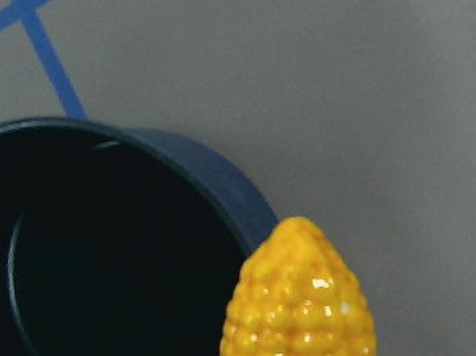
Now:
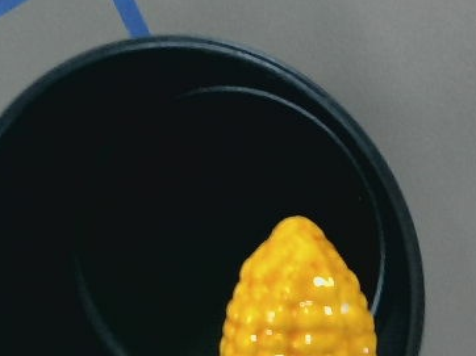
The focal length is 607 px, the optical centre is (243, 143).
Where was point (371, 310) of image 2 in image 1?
hidden
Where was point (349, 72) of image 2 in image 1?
[255, 124]
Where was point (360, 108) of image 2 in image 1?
[267, 157]
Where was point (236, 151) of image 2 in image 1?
[153, 200]
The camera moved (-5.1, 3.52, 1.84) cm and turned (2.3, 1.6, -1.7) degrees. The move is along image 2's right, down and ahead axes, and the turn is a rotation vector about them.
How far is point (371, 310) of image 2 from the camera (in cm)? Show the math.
Same point in image 1: hidden, so can't triangulate
Estimated depth ≈ 27.1 cm
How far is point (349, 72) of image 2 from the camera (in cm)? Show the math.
Same point in image 1: (255, 124)
Lens distortion: small
With the camera's turn undone = (255, 124) rotated by (-2.3, -1.6, 1.7) degrees = (238, 148)
Disparity in x = 238 - 349 = -111 px
Pixels from centre = 238 - 243 = -5 px
Depth = (focal length * move right - pixels from centre * move ahead) / disparity = (607 * (-5.1) - (-5) * 1.84) / (-111) = (-3095.7 - (-9.2)) / (-111) = -3086.5 / (-111) = 27.8 cm
